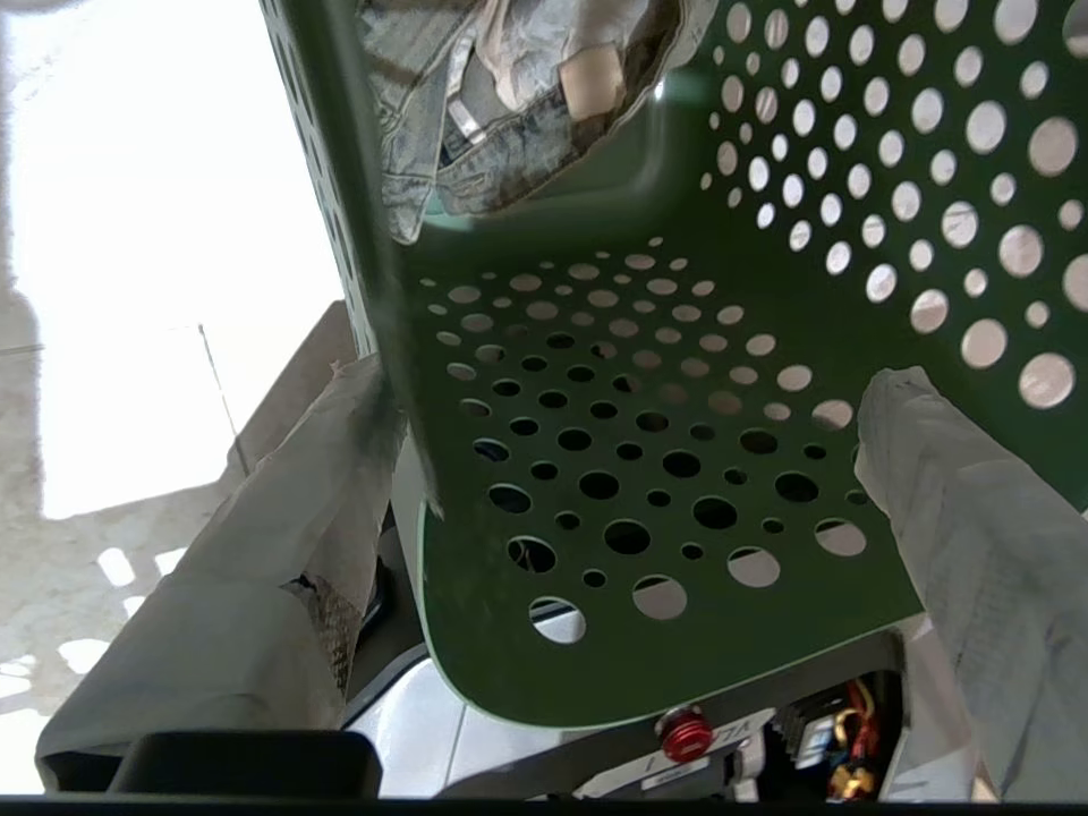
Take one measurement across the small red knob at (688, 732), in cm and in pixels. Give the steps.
Real size ≈ 2.7 cm
Opposite edges: (661, 746), (710, 722)
Apparent size = √((710 - 661)² + (746 - 722)²) = 55 px
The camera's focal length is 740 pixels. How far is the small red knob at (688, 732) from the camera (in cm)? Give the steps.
Depth = focal length × real size / apparent size = 740 × 2.7 / 55 = 36.3 cm
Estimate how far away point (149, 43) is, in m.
0.385
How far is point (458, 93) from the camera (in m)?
0.364
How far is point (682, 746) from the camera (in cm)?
36.3
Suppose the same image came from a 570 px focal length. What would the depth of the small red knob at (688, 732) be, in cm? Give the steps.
Depth = focal length × real size / apparent size = 570 × 2.7 / 55 = 28.0 cm
